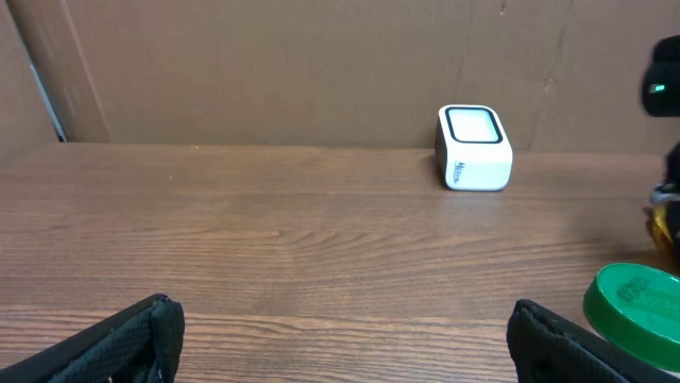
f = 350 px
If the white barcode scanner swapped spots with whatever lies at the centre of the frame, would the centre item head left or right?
right

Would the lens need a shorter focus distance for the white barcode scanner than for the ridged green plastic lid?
no

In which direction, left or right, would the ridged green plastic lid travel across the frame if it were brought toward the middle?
left

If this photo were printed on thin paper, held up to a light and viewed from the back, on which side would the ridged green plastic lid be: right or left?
left

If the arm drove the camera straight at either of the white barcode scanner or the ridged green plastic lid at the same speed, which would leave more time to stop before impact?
the white barcode scanner

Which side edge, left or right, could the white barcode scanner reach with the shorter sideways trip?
right

